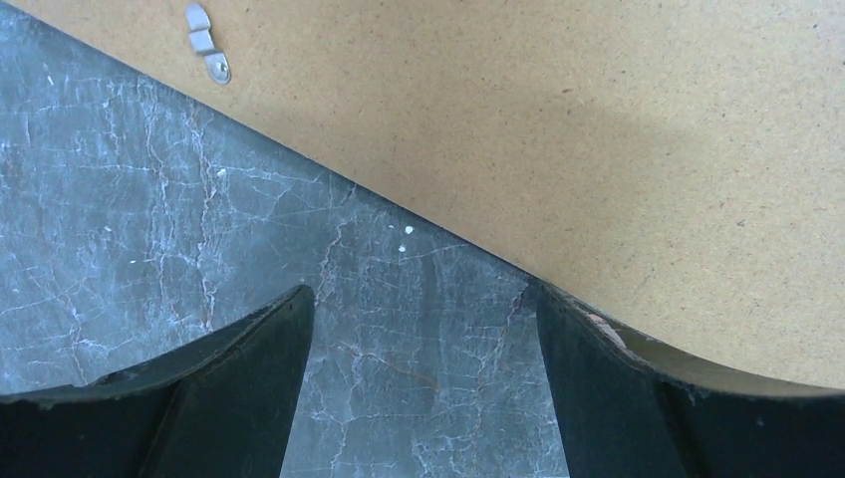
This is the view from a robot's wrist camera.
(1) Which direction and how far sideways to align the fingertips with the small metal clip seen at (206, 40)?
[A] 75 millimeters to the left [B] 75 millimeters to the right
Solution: A
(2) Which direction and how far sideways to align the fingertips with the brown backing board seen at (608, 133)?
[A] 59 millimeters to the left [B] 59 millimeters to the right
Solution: B
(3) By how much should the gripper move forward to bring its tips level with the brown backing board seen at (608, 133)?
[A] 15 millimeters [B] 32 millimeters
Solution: B
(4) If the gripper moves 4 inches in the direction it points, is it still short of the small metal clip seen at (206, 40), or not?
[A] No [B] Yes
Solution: A
